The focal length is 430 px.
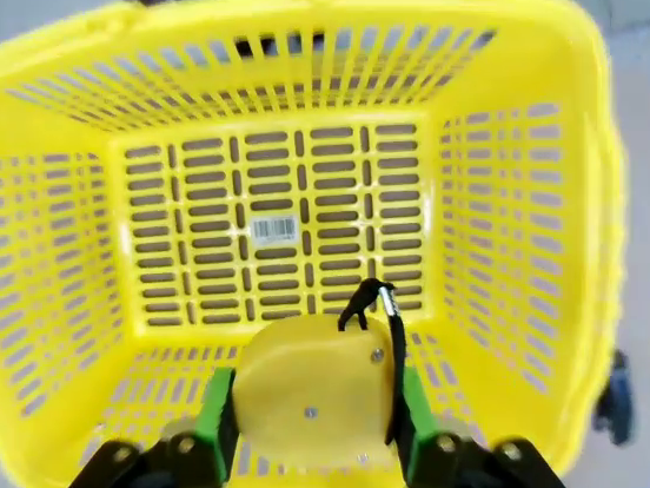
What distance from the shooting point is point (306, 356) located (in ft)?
0.40

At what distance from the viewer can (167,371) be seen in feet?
1.05

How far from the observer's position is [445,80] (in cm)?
26.0

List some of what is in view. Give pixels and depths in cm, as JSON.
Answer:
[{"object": "yellow basket", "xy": [284, 2], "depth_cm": 15.3}, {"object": "round yellow tape measure", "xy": [309, 390], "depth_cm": 12.3}]

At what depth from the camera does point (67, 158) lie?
27.5cm

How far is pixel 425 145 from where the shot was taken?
34.2cm

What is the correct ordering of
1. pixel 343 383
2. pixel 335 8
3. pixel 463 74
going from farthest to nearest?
pixel 463 74, pixel 335 8, pixel 343 383

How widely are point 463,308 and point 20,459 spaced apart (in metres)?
0.33

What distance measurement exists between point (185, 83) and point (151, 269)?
0.613 feet

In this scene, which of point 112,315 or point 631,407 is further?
point 631,407

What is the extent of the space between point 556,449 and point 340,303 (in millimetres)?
216

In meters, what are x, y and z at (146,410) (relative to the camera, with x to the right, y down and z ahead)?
(-0.128, 0.120, 0.273)

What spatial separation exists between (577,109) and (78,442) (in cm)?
35.5

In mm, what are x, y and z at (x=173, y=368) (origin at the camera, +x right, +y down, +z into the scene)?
(-123, 101, 324)

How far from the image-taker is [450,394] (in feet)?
0.91

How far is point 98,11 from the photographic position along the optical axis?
0.463 ft

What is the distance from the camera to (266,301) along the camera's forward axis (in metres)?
0.37

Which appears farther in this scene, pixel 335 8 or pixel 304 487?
pixel 304 487
